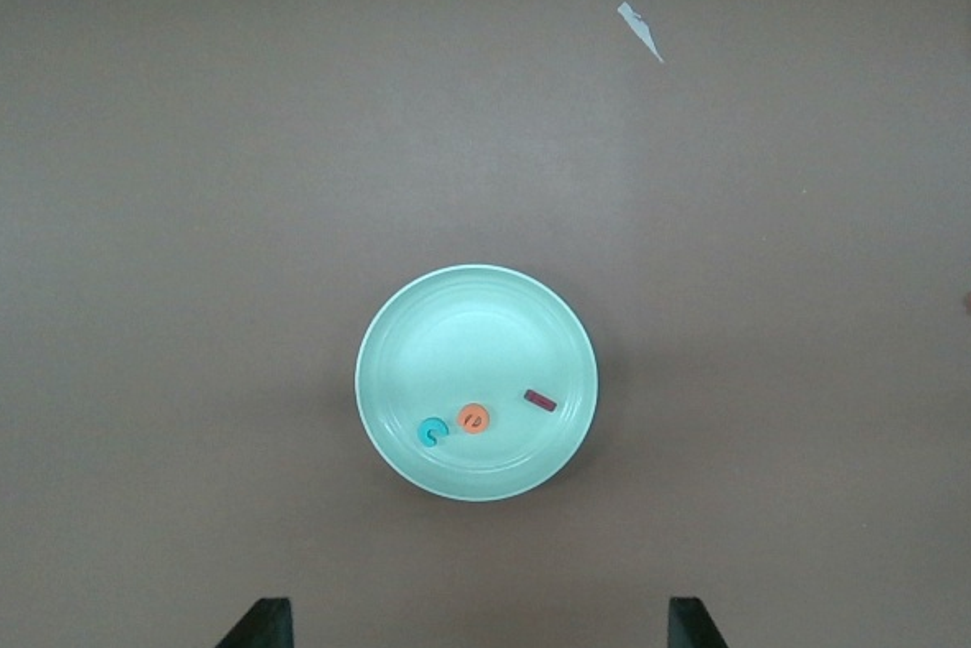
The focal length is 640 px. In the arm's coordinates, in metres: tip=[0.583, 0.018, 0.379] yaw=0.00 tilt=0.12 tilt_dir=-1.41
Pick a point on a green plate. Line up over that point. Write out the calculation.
Green plate: pixel (475, 334)
Where the gripper would land: (501, 351)
Gap right in the image: about -0.021 m
Gap up in the image: about 0.014 m
Image right, in the arm's axes = (cos(yaw), sin(yaw)) = (cos(0.00), sin(0.00)) = (1.000, 0.000)
Image up, in the arm's axes = (-sin(yaw), cos(yaw)) = (0.000, 1.000)
Move = gap right * image right + gap up * image up = -0.021 * (1.000, 0.000) + 0.014 * (0.000, 1.000) = (-0.021, 0.014) m
New position = tip + move = (0.583, 0.018) + (-0.021, 0.014) = (0.562, 0.032) m
Length of the move = sqrt((-0.021)^2 + 0.014^2) = 0.025 m
Already lined up (within 0.02 m)? 0.025 >= 0.02, so no
